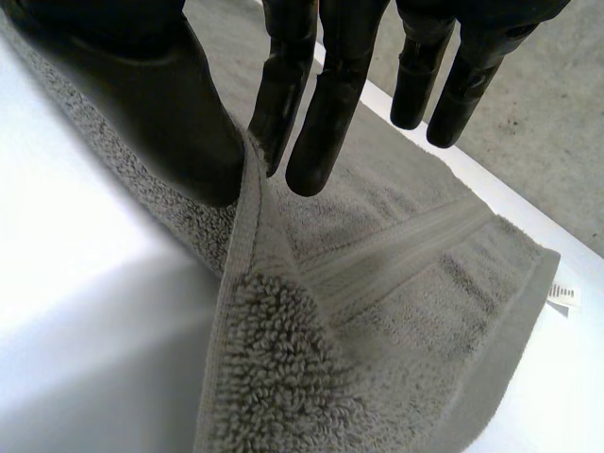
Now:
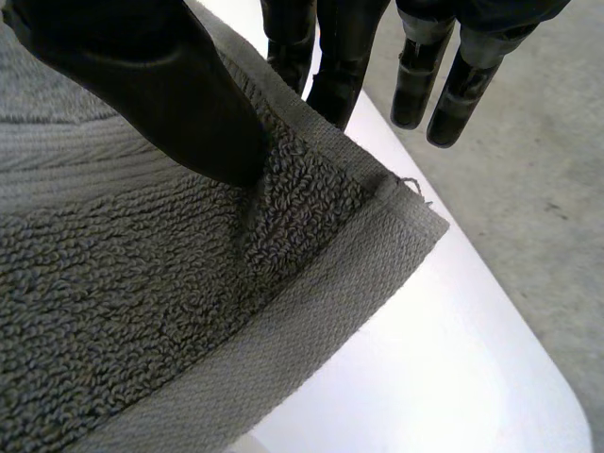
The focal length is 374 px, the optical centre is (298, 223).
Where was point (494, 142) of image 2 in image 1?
[584, 149]
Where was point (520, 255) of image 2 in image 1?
out of view
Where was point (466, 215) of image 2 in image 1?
[573, 221]
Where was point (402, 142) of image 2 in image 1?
[487, 169]
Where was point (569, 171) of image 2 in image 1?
out of view
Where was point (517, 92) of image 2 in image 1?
[594, 100]
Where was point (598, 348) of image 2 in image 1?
out of view
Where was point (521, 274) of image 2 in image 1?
out of view
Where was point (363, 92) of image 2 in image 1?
hidden
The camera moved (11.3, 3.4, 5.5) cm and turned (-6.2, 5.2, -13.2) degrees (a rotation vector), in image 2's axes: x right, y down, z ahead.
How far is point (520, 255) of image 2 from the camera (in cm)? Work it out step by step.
In image 1: out of view, so can't triangulate
Estimated depth ≈ 48.4 cm
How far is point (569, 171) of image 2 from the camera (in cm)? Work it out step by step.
In image 1: out of view, so can't triangulate
Estimated depth ≈ 44.2 cm
